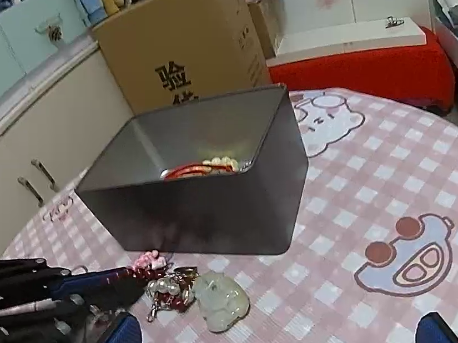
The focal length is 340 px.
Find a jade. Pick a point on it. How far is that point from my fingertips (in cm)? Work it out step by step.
Where the fingertips would meet: at (280, 315), depth ≈ 12.9 cm
Jade: at (222, 302), depth ≈ 19.6 cm
Forward = object depth - fingertip depth = 19.6 - 12.9 = 6.7 cm
Right of the fingertips ≈ -3.3 cm
Down from the fingertips ≈ 1.2 cm
Straight-line distance = √(forward² + right² + down²) = √(6.7² + (-3.3)² + 1.2²) = 7.6 cm
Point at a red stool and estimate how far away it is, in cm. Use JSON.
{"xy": [366, 69], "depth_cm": 125.2}
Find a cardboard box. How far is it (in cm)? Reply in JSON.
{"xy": [178, 47], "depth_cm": 92.5}
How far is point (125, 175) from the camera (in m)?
0.261
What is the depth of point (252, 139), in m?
0.262
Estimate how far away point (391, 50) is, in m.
1.184
